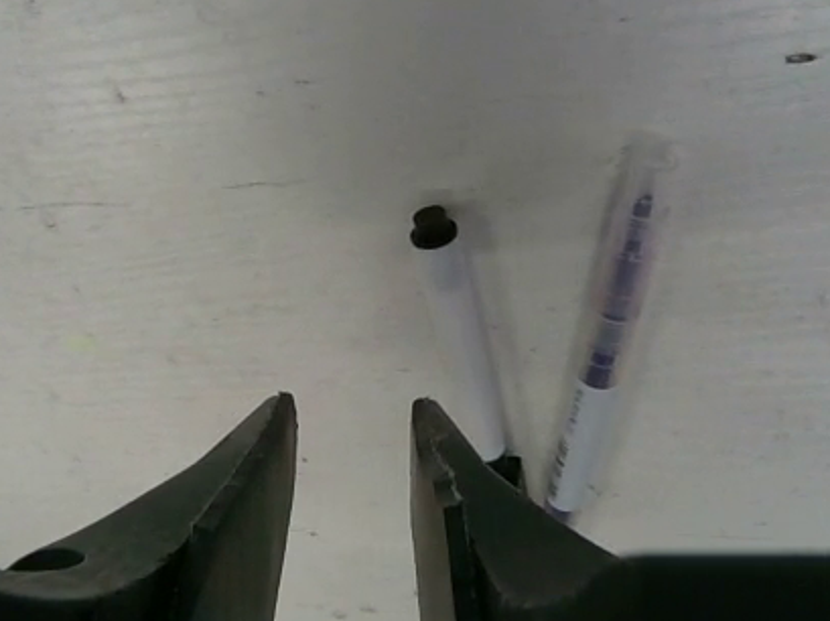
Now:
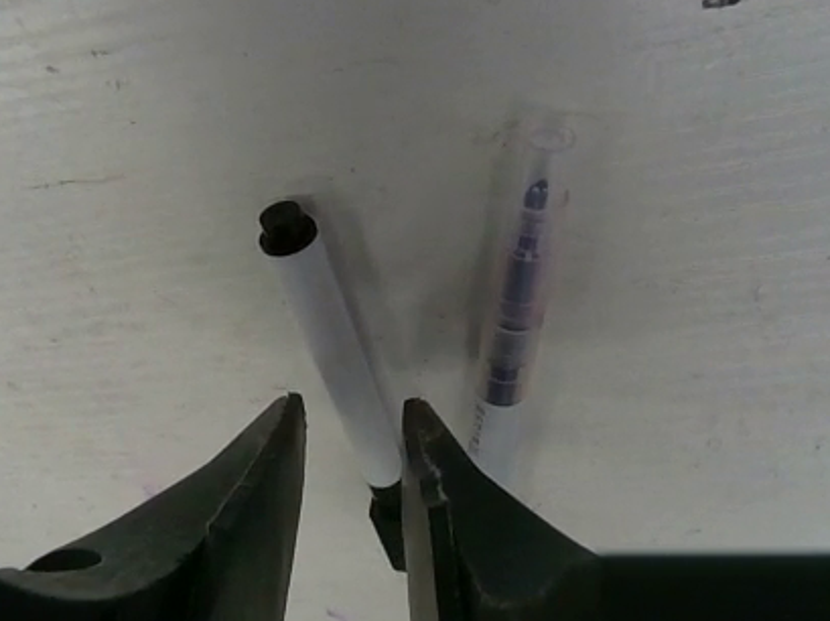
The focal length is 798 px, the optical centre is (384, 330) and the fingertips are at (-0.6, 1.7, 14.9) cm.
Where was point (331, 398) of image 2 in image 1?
[450, 379]
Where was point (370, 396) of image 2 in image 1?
[483, 378]
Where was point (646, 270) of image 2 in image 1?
[729, 276]
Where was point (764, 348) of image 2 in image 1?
[828, 349]
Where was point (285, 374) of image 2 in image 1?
[411, 356]
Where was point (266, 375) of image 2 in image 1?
[396, 356]
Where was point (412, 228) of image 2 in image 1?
[537, 231]
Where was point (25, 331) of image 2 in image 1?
[193, 310]
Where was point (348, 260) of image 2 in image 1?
[479, 258]
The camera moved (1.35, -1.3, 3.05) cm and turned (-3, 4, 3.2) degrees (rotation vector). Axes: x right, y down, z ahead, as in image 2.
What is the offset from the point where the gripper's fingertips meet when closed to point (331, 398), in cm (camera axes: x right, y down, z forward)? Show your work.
In image 1: (450, 379)
Lens distortion: small
Corrected for the turn = (450, 379) rotated by (3, -4, -3.2) degrees = (396, 335)
Parallax in x = 396 - 331 = 65 px
Pixels from centre = 396 - 384 = 12 px
Depth = (focal length · move right - pixels from centre · move ahead) / parallax = (798 · 1.35 - 12 · 3.05) / 65 = (1077.3 - 36.6) / 65 = 1040.7 / 65 = 16.0 cm
Right of the camera = (x - centre x) · depth / focal length = (331 - 384) · 16.0 / 798 = -1.1 cm
Down from the camera = (y - centre y) · depth / focal length = (398 - 330) · 16.0 / 798 = 1.4 cm
From the fingertips = (right, down, depth) - fingertips = (-1.1, 1.4, 16.0) - (-0.6, 1.7, 14.9) = (-0.5, -0.3, 1.1) cm
Between the fingers? maybe
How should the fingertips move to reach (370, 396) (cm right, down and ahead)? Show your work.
In image 1: (483, 378)
Lens distortion: small
Corrected for the turn = (483, 378) rotated by (3, -4, -3.2) degrees = (428, 332)
Parallax in y = 332 - 396 = -64 px
Pixels from centre = 332 - 330 = 2 px
Depth = (focal length · move down - pixels from centre · move ahead) / parallax = (798 · (-1.3) - 2 · 3.05) / (-64) = (-1037.4 - 6.1) / (-64) = -1043.5 / (-64) = 16.3 cm
Right of the camera = (x - centre x) · depth / focal length = (370 - 384) · 16.3 / 798 = -0.3 cm
Down from the camera = (y - centre y) · depth / focal length = (396 - 330) · 16.3 / 798 = 1.3 cm
From the fingertips = (right, down, depth) - fingertips = (-0.3, 1.3, 16.3) - (-0.6, 1.7, 14.9) = (0.3, -0.4, 1.4) cm
Between the fingers? maybe
